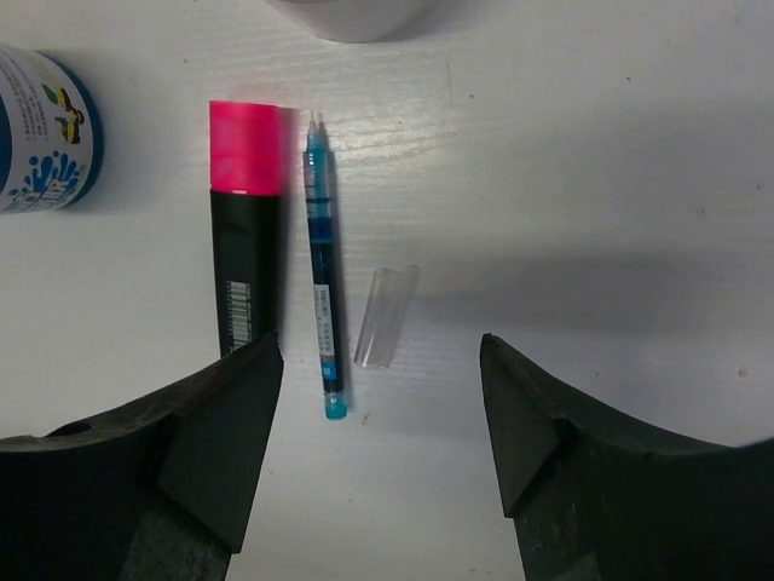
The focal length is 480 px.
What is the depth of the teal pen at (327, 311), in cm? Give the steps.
Actual size ≈ 12.3 cm
Edge pixels: (312, 114), (336, 419)
Size in pixels = √((336 - 312)² + (419 - 114)²) = 306 px
Depth = focal length · actual size / size in pixels = 480 · 12.3 / 306 = 19.3 cm
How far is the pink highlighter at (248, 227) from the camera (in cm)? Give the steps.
Actual size ≈ 2.5 cm
Edge pixels: (213, 228), (280, 227)
Size in pixels = √((280 - 213)² + (228 - 227)²) = 67 px
Depth = focal length · actual size / size in pixels = 480 · 2.5 / 67 = 17.9 cm
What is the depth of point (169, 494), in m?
0.08
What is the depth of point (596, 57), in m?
0.15
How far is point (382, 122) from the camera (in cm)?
17.4
